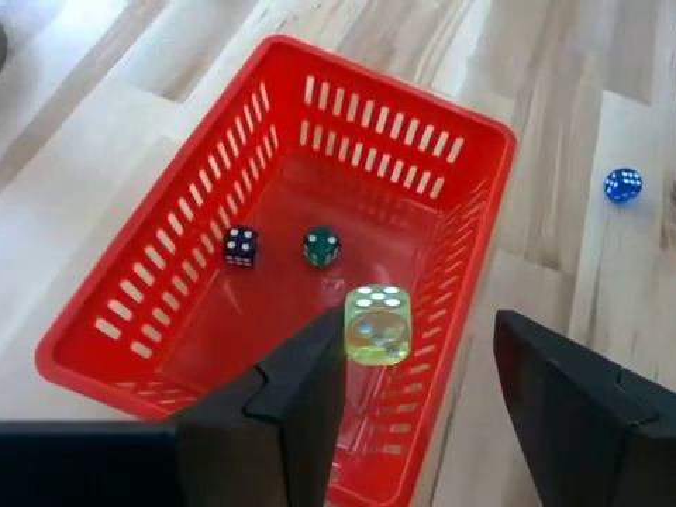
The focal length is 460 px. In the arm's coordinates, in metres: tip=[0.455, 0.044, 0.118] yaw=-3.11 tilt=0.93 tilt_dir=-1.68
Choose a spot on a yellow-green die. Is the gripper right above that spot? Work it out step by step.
Yellow-green die: pixel (378, 323)
Where the gripper would land: (365, 424)
Offset right in the picture ≈ -0.012 m, after correcting for the viewing angle (in raw pixels, the point is right of the landing spot)
Offset up in the picture ≈ -0.002 m
Picture right, in the arm's axes = (cos(yaw), sin(yaw)) = (cos(-3.11), sin(-3.11)) = (-1.000, -0.032)
Picture up, in the arm's axes = (-sin(yaw), cos(yaw)) = (0.032, -1.000)
Move = offset right · picture right + offset up · picture up = -0.012 · (-1.000, -0.032) + (-0.002) · (0.032, -1.000) = (0.012, 0.002) m
Target = tip + move = (0.455, 0.044) + (0.012, 0.002) = (0.467, 0.046) m
Length of the move = √(0.012² + 0.002²) = 0.012 m
Lined up (within 0.02 m)? 0.012 < 0.02, so yes
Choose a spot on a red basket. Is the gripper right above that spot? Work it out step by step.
Red basket: pixel (279, 224)
Where the gripper would land: (365, 424)
Offset right in the picture ≈ -0.043 m
Offset up in the picture ≈ 0.087 m
Picture right, in the arm's axes = (cos(yaw), sin(yaw)) = (cos(-3.11), sin(-3.11)) = (-1.000, -0.032)
Picture up, in the arm's axes = (-sin(yaw), cos(yaw)) = (0.032, -1.000)
Move = offset right · picture right + offset up · picture up = -0.043 · (-1.000, -0.032) + 0.087 · (0.032, -1.000) = (0.046, -0.086) m
Target = tip + move = (0.455, 0.044) + (0.046, -0.086) = (0.501, -0.042) m
Length of the move = √(0.046² + (-0.086)²) = 0.098 m
Lined up (within 0.02 m)? 0.098 ≥ 0.02, so no
